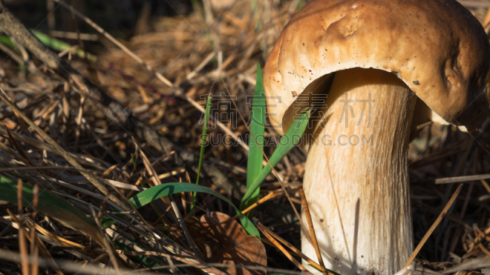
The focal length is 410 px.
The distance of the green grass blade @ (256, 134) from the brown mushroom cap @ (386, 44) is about seven centimetres.
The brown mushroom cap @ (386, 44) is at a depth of fifteen centimetres.
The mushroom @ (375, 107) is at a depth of eighteen centimetres.
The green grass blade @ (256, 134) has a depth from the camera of nineteen centimetres.
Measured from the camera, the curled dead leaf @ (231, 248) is seventeen centimetres away.
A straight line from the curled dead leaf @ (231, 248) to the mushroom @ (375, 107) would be nine centimetres long.
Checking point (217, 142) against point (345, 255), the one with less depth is point (345, 255).
